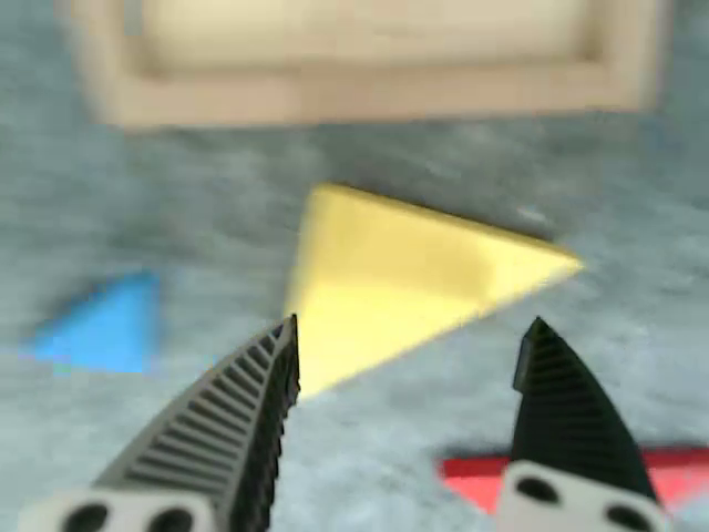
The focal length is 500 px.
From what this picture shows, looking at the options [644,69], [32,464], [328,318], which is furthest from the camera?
[32,464]

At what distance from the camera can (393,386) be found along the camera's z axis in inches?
6.48

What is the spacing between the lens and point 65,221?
5.44 inches

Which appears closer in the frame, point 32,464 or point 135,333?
point 135,333

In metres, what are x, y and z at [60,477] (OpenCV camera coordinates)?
(-0.108, 0.077, 0.184)

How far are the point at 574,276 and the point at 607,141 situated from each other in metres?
0.039

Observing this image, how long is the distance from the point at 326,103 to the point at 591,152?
0.071 m

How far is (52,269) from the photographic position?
0.146 m

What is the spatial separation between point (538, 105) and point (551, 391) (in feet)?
0.232

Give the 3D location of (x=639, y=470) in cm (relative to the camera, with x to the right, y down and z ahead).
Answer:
(4.4, 3.1, 7.7)

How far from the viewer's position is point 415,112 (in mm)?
124

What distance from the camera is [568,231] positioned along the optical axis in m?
0.142

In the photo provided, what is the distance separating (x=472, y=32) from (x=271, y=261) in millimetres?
79

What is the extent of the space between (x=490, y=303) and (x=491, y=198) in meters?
0.030

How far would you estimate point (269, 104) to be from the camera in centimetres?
12.1

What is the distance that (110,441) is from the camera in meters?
0.176

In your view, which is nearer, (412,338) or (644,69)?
(644,69)

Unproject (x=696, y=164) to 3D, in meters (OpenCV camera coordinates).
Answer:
(0.092, -0.028, 0.135)

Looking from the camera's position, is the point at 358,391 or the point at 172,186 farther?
the point at 358,391

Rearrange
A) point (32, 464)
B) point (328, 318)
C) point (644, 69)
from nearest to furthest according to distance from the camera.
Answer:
1. point (644, 69)
2. point (328, 318)
3. point (32, 464)

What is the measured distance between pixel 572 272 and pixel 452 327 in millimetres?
38

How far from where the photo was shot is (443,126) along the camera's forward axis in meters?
0.129

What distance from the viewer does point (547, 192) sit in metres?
0.137
